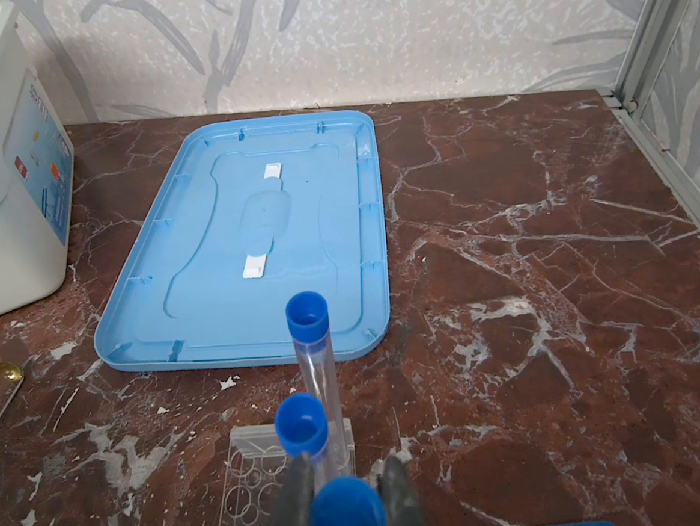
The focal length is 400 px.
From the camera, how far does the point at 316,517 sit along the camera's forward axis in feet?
0.260

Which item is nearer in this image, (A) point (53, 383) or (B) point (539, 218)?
(A) point (53, 383)

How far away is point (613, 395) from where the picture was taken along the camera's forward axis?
0.945 ft

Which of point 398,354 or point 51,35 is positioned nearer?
point 398,354

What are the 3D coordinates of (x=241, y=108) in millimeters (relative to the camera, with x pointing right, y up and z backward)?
(-172, 229, -624)

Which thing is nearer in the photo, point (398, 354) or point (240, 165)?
point (398, 354)

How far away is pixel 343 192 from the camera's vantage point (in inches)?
17.29

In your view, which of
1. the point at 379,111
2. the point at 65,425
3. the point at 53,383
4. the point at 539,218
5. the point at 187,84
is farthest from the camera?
the point at 187,84

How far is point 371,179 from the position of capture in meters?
0.449

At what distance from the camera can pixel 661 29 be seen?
0.494 meters

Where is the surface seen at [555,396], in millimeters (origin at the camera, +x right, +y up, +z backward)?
(142, -86, -290)

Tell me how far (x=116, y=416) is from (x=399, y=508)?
303mm

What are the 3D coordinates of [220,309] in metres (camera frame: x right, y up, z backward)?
(-0.114, -0.037, -0.355)

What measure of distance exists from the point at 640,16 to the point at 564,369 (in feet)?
1.542

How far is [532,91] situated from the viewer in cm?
58.8

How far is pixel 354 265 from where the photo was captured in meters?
0.372

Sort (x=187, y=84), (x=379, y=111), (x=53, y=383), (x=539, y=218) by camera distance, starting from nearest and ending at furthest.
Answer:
1. (x=53, y=383)
2. (x=539, y=218)
3. (x=379, y=111)
4. (x=187, y=84)

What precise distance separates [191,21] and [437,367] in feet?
1.744

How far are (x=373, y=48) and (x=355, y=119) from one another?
4.56 inches

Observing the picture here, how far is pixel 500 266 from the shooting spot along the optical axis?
366mm

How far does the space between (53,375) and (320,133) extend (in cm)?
36.8

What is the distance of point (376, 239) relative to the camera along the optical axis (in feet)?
1.286

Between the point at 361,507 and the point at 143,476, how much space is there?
261mm
